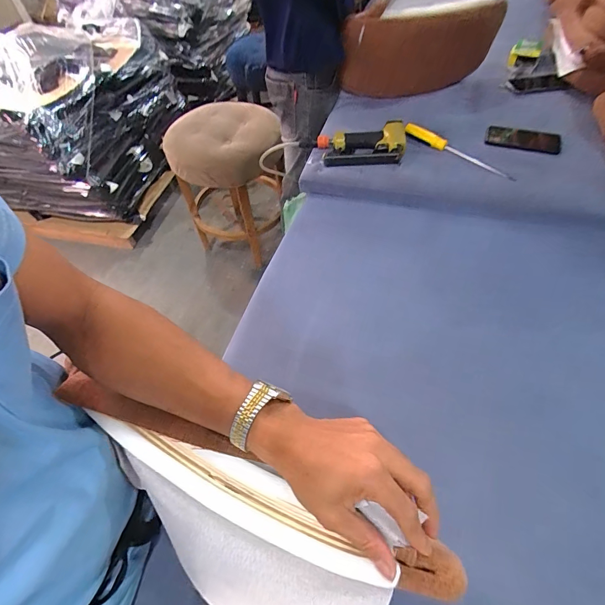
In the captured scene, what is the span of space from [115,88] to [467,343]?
1942 mm

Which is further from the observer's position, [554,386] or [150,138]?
[150,138]

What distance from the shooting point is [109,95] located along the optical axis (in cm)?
167.0

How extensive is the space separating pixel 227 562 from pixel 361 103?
1.086m

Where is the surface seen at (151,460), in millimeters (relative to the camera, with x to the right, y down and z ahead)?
(-137, 144, 326)

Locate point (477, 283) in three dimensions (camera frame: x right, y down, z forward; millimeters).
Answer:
(316, -33, 648)

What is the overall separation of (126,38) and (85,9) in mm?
500

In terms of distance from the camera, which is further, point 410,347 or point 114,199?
point 114,199

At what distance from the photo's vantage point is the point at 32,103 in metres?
1.495

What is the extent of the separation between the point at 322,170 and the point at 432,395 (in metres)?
0.592

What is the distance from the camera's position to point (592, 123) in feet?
2.706

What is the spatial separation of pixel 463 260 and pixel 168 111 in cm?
198.2

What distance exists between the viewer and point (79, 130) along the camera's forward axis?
156.1 cm

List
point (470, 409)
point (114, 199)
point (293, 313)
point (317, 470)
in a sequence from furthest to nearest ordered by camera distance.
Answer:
point (114, 199)
point (293, 313)
point (470, 409)
point (317, 470)

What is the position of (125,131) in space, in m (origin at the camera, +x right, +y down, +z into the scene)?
(-0.904, -0.870, 1.827)

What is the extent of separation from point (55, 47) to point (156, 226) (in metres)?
1.013

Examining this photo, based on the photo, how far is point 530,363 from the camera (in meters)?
0.562

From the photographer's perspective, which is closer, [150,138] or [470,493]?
[470,493]

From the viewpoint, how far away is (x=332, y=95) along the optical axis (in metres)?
1.031

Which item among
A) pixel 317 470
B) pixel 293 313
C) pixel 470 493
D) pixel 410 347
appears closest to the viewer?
pixel 317 470

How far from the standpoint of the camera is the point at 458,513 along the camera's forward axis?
456 millimetres

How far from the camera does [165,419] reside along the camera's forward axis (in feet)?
1.102

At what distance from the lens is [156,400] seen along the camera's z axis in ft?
1.064
